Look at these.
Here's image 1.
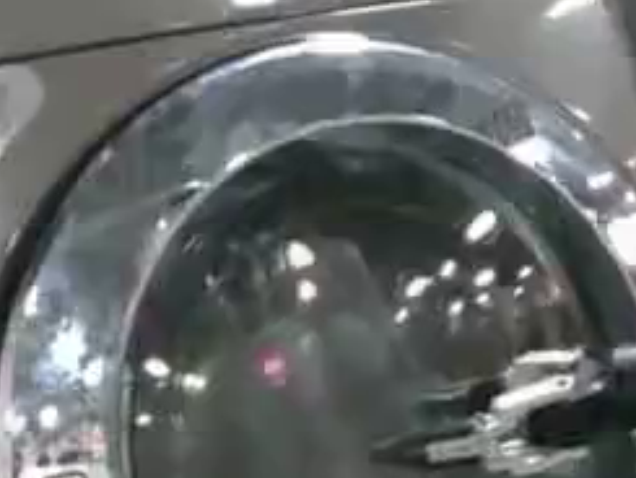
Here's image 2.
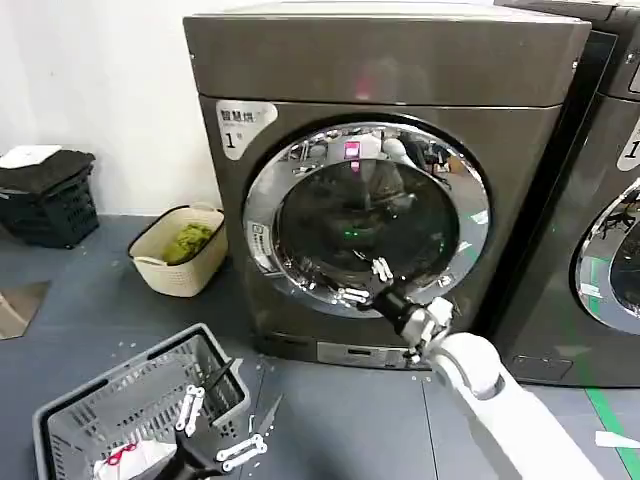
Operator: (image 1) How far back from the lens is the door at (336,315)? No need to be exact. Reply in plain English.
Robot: Somewhere near 63 centimeters.
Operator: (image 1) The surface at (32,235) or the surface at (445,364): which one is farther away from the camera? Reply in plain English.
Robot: I'd go with the surface at (445,364).
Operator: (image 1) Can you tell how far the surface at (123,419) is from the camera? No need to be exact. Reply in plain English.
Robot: Roughly 55 centimeters.
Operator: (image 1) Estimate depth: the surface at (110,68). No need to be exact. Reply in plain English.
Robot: It's about 59 centimeters away.
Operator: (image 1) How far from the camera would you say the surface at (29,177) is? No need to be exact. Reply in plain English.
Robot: Roughly 56 centimeters.
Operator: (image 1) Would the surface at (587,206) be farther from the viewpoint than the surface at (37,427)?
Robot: yes
